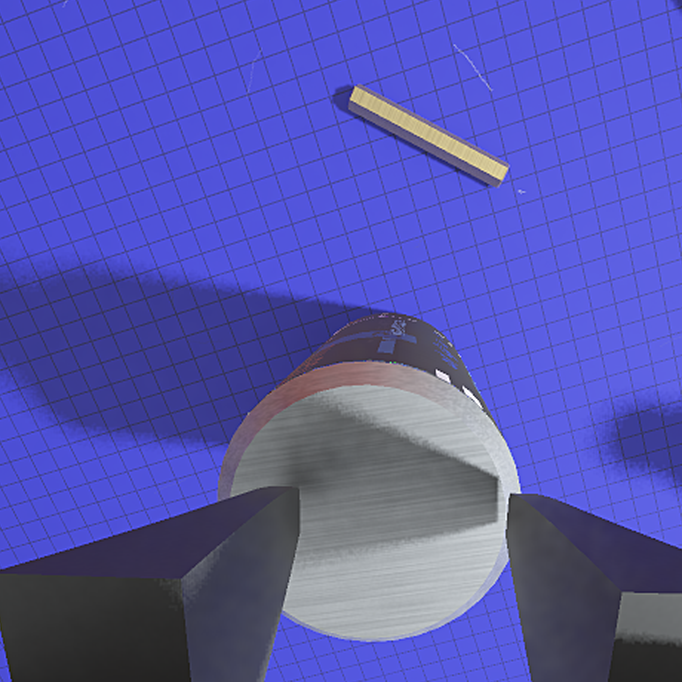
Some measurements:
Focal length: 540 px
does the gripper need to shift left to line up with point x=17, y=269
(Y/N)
Y

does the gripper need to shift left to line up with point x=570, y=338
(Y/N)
N

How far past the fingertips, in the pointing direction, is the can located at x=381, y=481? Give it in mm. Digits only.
5

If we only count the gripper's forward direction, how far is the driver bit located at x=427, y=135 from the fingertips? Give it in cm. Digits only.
12.2

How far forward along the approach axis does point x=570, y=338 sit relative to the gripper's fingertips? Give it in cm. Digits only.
12.8

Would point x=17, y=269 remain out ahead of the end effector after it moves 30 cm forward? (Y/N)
N

